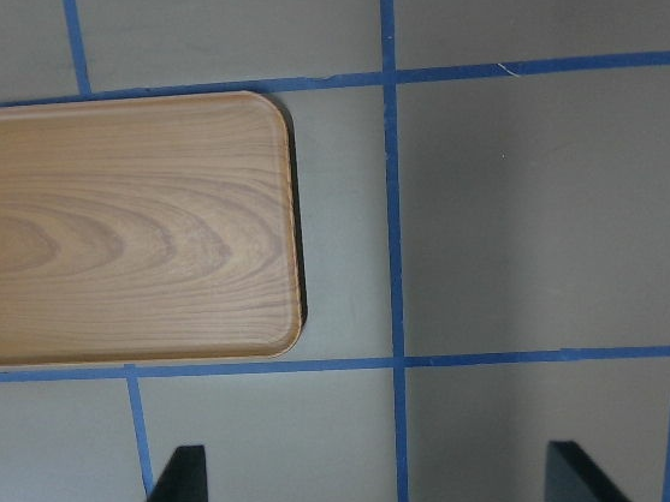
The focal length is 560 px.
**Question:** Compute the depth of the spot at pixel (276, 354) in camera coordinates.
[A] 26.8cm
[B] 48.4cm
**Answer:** [B]

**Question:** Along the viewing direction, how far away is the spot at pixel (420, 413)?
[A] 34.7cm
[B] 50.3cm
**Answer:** [B]

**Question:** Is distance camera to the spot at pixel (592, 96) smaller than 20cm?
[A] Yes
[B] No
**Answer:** [B]

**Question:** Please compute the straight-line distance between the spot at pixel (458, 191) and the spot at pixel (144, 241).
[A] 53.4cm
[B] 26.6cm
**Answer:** [B]

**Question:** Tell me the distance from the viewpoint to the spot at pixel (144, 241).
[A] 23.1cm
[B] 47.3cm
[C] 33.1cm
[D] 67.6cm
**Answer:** [B]

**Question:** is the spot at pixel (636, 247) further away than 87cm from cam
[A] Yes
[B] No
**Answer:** [B]

